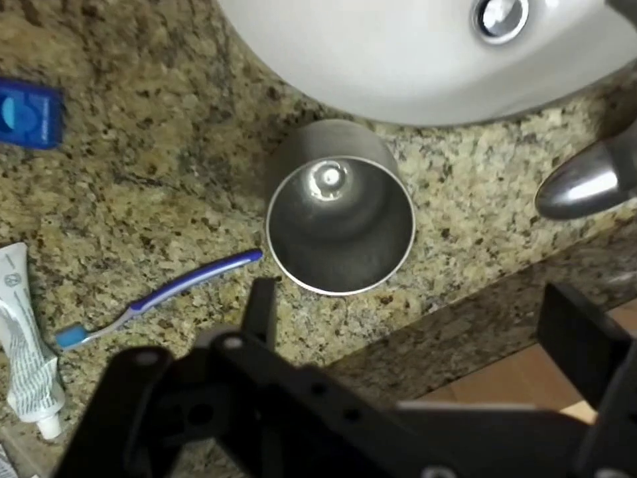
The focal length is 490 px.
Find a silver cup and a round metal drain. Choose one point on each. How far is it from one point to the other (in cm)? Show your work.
Silver cup: pixel (340, 224), depth ≈ 33.9 cm
Round metal drain: pixel (494, 27), depth ≈ 32.6 cm
Difference in the image plane ≈ 16.7 cm
Depth difference = 33.9 - 32.6 = 1.3 cm
Total distance = √(difference in the image plane² + depth difference²) = √(16.7² + 1.3²) = 16.8 cm
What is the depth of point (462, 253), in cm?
38.6
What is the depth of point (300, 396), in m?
0.09
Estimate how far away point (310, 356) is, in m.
0.42
